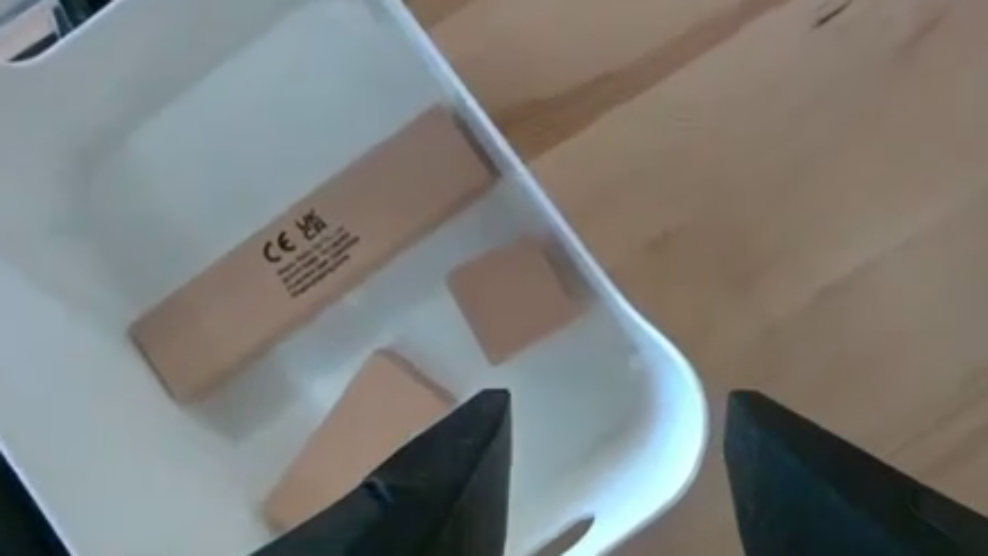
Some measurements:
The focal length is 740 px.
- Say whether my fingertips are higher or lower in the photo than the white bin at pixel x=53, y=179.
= Lower.
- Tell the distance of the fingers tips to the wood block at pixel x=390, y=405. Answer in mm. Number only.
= 140
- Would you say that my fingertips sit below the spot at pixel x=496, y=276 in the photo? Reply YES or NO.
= YES.
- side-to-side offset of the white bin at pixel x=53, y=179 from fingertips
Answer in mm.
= 177 left
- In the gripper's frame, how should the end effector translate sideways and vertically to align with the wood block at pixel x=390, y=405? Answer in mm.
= 66 left, 55 down
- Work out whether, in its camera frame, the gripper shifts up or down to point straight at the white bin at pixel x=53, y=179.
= up
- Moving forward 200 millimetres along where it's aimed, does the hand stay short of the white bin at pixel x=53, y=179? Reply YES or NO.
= NO.
